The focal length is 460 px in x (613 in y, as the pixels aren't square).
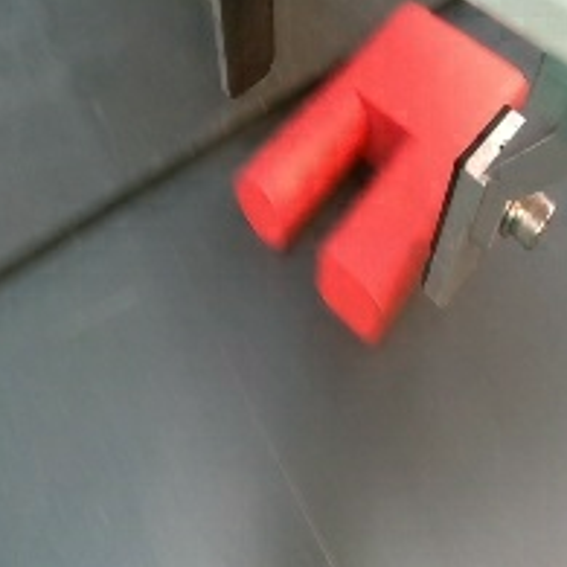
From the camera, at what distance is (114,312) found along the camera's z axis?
0.530ft

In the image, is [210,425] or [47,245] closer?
[210,425]

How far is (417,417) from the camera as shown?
144 mm

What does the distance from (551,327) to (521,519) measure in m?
0.05

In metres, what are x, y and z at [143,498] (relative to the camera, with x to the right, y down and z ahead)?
(-0.041, 0.047, 0.137)

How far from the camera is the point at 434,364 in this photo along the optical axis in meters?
0.15

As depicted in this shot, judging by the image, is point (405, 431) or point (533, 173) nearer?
point (533, 173)

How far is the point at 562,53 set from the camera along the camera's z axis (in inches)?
2.35

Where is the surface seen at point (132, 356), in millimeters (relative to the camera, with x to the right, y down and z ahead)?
(-50, 18, 155)

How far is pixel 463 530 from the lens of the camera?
0.13 m

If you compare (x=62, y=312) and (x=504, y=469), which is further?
(x=62, y=312)

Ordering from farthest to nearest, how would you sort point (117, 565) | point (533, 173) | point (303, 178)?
point (303, 178) > point (117, 565) > point (533, 173)

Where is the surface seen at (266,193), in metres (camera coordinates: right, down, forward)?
(-0.006, -0.023, 0.151)

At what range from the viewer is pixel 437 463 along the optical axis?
0.453 ft

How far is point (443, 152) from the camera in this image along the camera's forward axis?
0.509 ft

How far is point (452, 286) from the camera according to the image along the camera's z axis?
5.13 inches

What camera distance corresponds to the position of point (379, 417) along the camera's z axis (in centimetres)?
14.4

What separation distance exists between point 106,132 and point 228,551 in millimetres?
114

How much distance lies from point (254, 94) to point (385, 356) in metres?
0.10

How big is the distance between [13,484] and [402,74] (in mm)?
167

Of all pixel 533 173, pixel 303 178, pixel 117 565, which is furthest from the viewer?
pixel 303 178

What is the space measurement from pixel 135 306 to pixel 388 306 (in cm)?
8.7

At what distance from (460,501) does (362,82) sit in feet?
0.37
